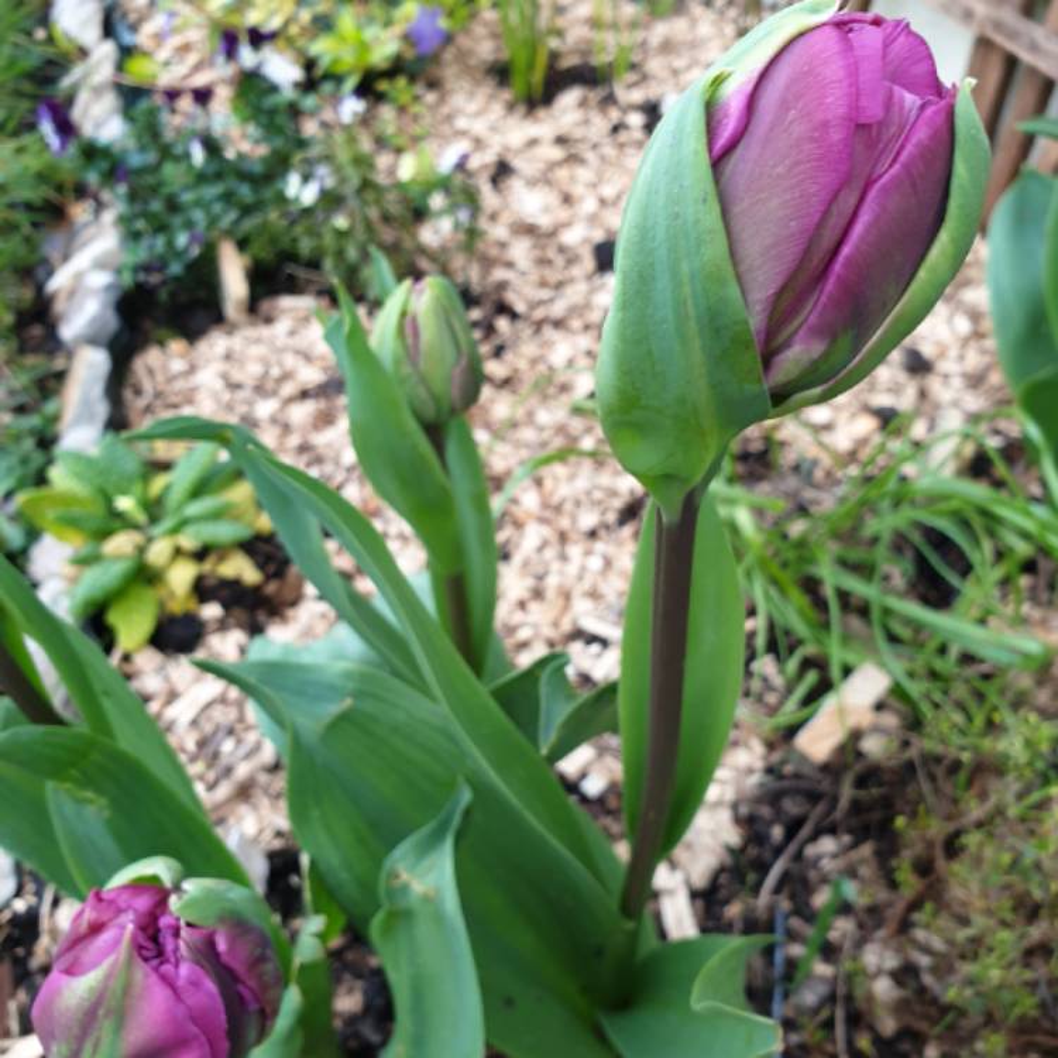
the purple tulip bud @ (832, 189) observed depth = 10.8 inches
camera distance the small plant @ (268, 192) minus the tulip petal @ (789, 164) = 26.7 inches
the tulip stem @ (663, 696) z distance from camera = 14.6 inches
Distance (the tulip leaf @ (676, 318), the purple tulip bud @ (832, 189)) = 1.3 inches
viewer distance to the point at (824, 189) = 10.8 inches
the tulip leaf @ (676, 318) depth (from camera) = 11.1 inches
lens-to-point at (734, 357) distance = 11.2 inches
